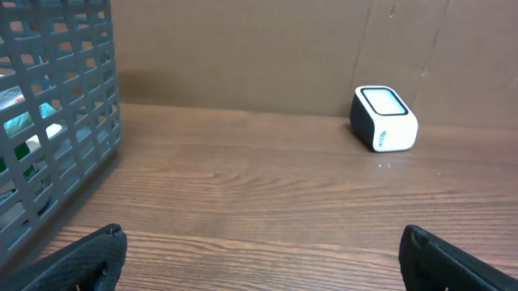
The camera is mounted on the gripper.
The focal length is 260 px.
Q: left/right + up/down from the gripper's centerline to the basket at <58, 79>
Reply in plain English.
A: To aim the arm at the basket at <58, 79>, jog it 19.7 centimeters left and 1.9 centimeters up.
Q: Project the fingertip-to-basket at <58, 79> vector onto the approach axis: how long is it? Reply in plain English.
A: The gripper's remaining advance to be level with the basket at <58, 79> is 18.6 centimeters.
